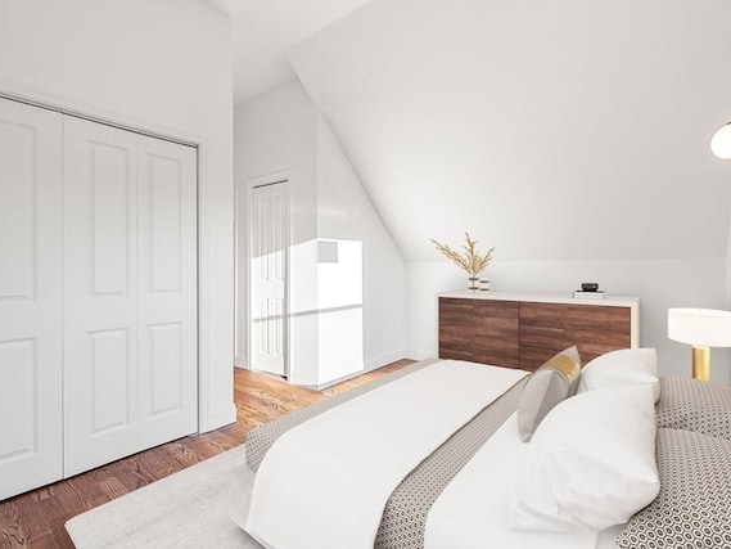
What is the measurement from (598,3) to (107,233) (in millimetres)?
3197

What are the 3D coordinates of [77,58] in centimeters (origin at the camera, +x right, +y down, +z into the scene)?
(-161, -121, 226)

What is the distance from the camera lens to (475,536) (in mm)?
975

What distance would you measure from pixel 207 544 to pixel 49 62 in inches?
99.5

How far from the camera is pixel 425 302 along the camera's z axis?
486cm

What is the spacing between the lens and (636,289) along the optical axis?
351 centimetres

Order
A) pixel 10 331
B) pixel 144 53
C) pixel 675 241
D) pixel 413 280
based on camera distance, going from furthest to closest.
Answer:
pixel 413 280
pixel 675 241
pixel 144 53
pixel 10 331

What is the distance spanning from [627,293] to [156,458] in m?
3.93

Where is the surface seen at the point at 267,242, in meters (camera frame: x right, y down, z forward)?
(-1.05, -0.35, 4.32)

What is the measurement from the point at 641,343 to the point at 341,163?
328 centimetres

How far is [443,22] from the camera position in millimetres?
2742

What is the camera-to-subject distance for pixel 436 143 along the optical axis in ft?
11.6

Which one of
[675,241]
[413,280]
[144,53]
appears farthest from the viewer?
[413,280]

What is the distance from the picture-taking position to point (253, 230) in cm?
447

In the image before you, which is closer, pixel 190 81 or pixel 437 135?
pixel 190 81

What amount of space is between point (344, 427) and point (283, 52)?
10.8ft

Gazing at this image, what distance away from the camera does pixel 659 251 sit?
3354 mm

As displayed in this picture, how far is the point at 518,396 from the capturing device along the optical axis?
1.94m

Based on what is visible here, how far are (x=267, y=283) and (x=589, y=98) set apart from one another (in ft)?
10.8

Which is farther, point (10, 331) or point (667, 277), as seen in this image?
point (667, 277)

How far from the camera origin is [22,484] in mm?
2084

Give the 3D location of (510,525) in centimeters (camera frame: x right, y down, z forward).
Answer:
(36, 62, 98)

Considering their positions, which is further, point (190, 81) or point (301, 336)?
point (301, 336)
